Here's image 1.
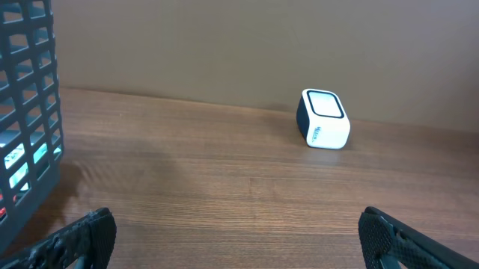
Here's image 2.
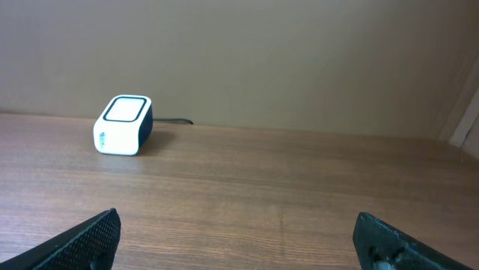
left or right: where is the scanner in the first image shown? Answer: Right
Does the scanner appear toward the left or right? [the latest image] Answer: Left
